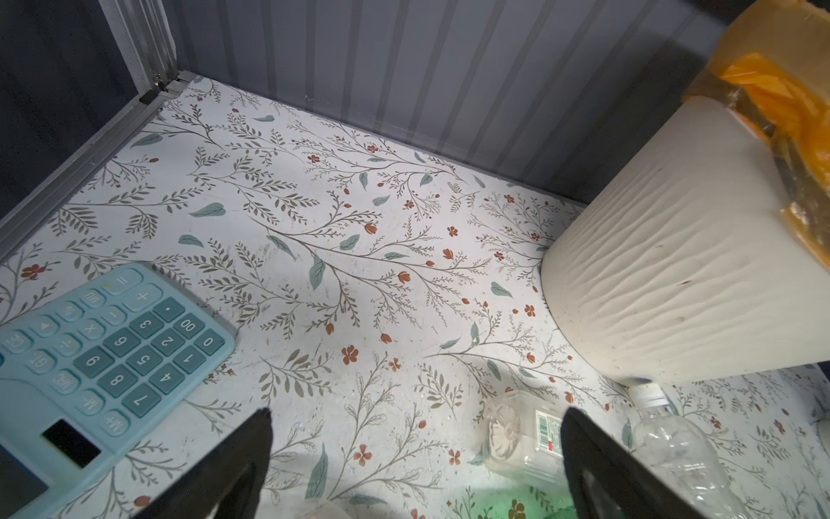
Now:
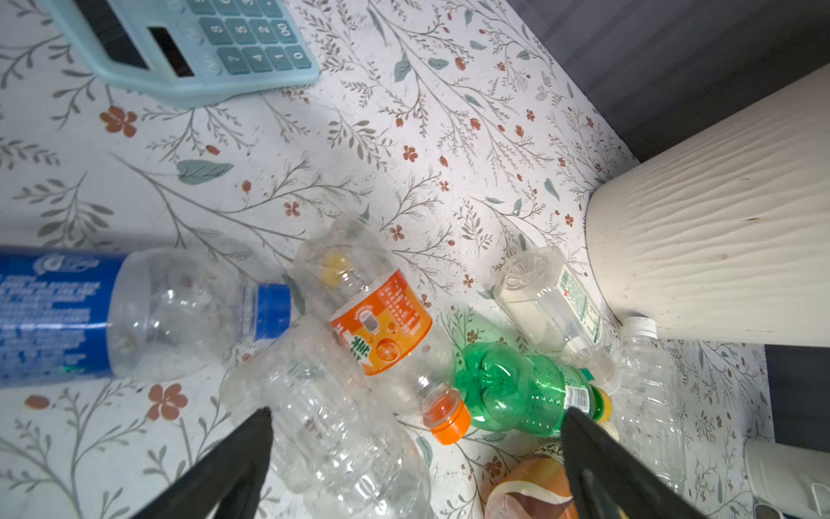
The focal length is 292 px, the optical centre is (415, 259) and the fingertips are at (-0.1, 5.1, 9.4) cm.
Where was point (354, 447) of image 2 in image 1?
out of view
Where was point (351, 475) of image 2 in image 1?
out of view
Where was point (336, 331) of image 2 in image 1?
out of view
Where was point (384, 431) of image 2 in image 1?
out of view
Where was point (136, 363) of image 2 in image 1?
out of view
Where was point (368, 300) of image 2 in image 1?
out of view
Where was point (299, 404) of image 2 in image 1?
out of view
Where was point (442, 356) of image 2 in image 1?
out of view
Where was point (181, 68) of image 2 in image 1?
[84, 455]
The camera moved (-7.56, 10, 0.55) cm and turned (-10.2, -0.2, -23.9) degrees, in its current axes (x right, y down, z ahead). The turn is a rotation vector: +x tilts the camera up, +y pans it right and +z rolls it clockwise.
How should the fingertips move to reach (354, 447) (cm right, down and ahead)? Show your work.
Match in image 1: out of view, so can't triangulate
Depth ≈ 15.2 cm
Right of the camera ≈ -3.2 cm
Down from the camera ≈ 9.2 cm
Offset = (right, down, depth) − fingertips = (-3.2, 9.2, 15.2) − (-0.1, 5.1, 9.4) = (-3.1, 4.1, 5.8) cm
Would closing now pinch that exact spot? no
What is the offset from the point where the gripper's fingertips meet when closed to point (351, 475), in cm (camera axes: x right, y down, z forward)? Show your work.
Match in image 1: out of view, so can't triangulate
Depth ≈ 14.8 cm
Right of the camera ≈ -3.2 cm
Down from the camera ≈ 10.3 cm
Offset = (right, down, depth) − fingertips = (-3.2, 10.3, 14.8) − (-0.1, 5.1, 9.4) = (-3.1, 5.2, 5.4) cm
Would closing now pinch that exact spot? no
